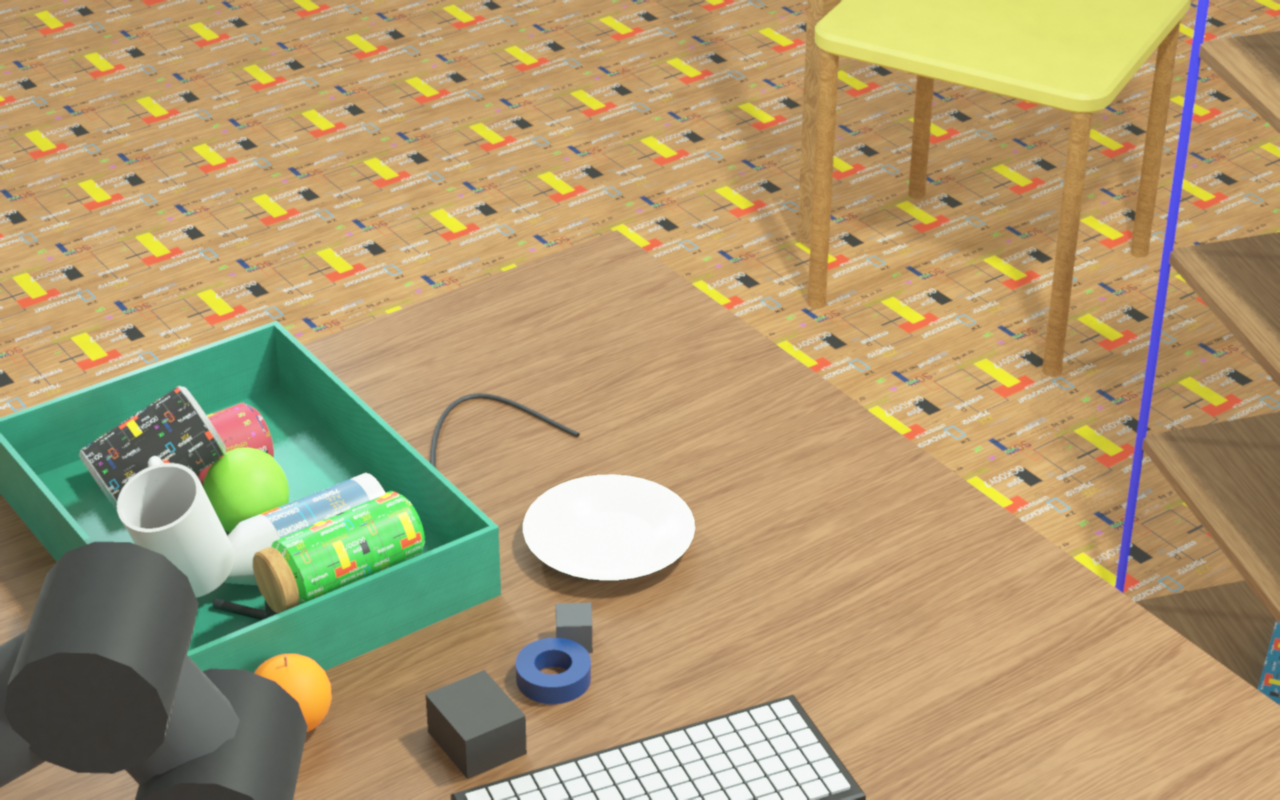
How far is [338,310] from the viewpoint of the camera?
375.6cm

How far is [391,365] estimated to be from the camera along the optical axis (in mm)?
2476

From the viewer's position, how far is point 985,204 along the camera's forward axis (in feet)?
13.196

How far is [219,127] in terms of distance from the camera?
13.883ft

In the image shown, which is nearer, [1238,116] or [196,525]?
[196,525]

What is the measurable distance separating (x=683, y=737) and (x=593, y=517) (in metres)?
0.319

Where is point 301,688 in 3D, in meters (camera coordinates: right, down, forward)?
(-0.272, 0.232, 1.994)

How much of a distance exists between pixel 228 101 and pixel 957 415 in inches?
59.17

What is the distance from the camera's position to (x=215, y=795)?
1680 millimetres

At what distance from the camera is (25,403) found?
139.84 inches

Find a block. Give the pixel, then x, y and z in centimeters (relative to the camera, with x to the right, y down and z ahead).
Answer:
[476,724], at (-13.0, 25.9, 197.9)

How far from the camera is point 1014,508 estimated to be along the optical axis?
335.2 centimetres

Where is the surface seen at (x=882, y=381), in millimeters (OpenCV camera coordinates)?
(352, -27, 3602)

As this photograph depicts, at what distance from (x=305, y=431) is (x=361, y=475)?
172 millimetres

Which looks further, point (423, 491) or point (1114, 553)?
point (1114, 553)

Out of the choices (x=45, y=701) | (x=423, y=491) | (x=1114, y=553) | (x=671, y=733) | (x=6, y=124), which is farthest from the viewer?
(x=6, y=124)

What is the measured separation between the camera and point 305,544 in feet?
6.799

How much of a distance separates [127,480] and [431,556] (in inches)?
11.10
